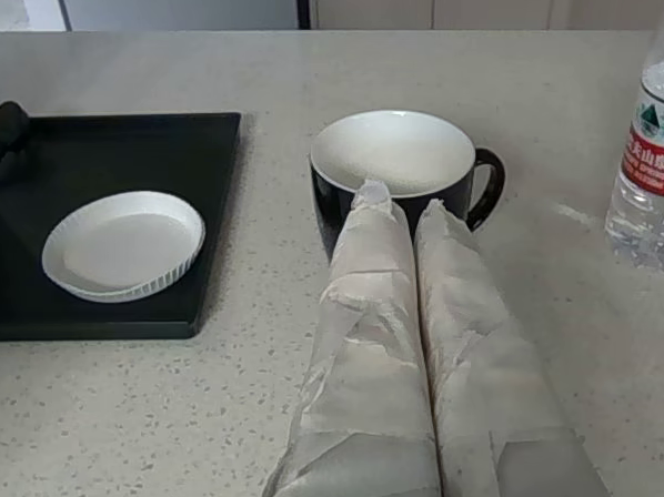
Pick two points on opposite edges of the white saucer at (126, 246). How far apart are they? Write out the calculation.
True size ≈ 10.5 cm
Edges: (42, 268), (206, 227)
Size in the image = √((206 - 42)² + (268 - 227)²) = 169 px
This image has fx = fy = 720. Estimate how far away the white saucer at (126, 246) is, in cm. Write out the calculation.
Distance from the camera = focal length · true size / size in the image = 720 · 10.5 / 169 = 44.7 cm
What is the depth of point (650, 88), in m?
0.400
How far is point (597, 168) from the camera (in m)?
0.534
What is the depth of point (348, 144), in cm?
44.6
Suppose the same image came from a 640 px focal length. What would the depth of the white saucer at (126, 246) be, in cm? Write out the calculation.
Distance from the camera = focal length · true size / size in the image = 640 · 10.5 / 169 = 39.8 cm
